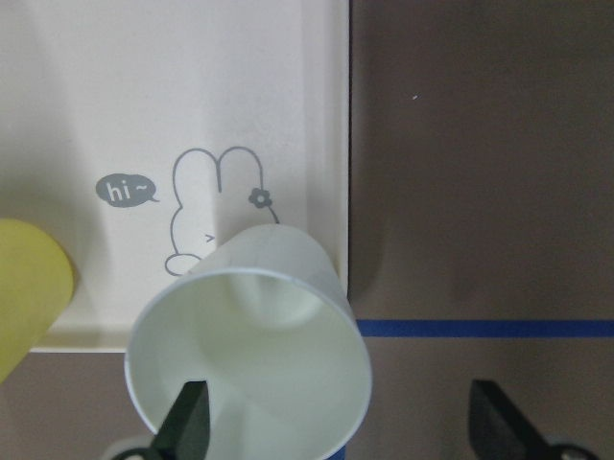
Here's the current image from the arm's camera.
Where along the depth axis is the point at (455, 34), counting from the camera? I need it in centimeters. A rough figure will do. 18 centimeters
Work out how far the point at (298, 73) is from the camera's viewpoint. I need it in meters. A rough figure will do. 0.19 meters
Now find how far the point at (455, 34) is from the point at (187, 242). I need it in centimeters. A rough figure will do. 15 centimeters
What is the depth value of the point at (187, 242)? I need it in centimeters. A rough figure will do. 22 centimeters
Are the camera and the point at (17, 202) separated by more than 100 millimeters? yes
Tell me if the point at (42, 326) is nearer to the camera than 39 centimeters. yes
